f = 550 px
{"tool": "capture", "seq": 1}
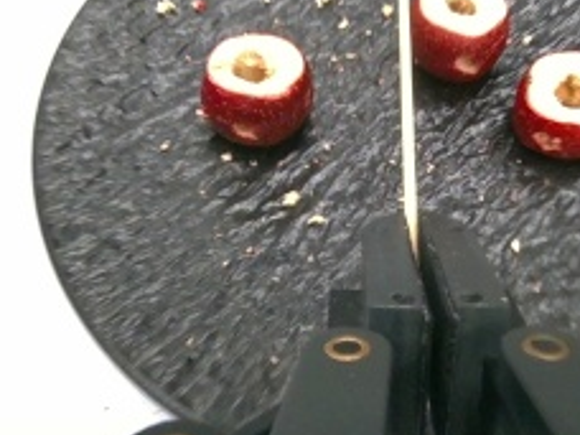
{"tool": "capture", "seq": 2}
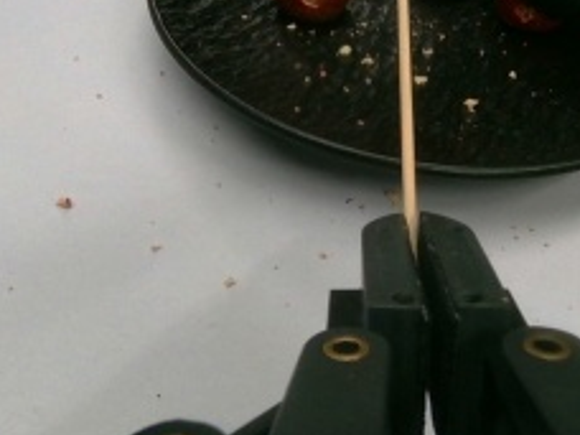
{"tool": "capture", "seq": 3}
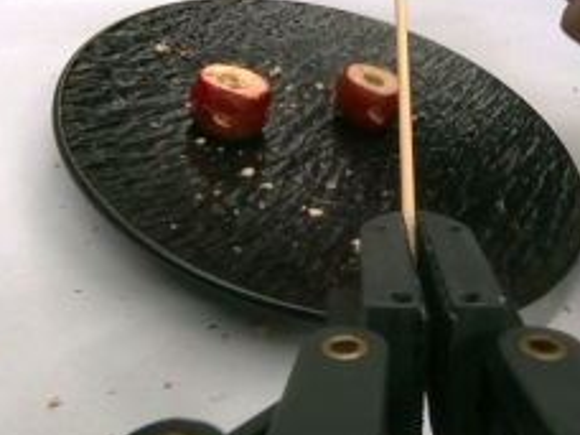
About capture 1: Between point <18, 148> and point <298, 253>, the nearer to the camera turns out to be point <298, 253>.
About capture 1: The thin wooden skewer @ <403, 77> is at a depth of 0.167 m.
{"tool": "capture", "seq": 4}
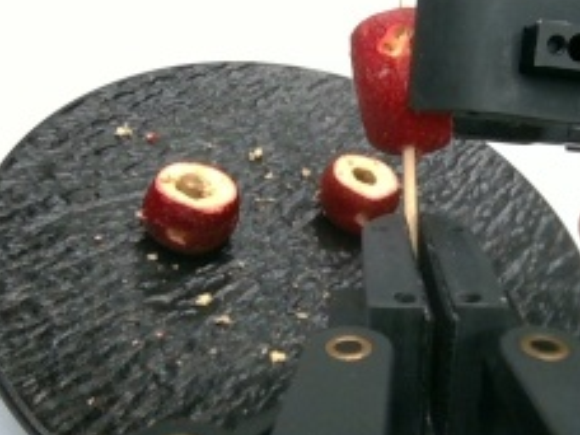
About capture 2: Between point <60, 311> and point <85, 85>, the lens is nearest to point <60, 311>.
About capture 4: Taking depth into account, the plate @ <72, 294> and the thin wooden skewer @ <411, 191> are 0.103 m apart.
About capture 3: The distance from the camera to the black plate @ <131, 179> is 0.179 m.
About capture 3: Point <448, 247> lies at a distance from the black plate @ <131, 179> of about 0.118 m.
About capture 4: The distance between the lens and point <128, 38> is 0.295 m.
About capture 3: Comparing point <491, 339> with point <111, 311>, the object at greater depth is point <111, 311>.
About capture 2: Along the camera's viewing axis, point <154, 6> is 0.192 m out.
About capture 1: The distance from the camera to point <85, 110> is 0.161 m.
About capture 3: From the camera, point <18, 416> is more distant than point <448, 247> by 0.049 m.
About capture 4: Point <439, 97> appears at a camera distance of 0.097 m.
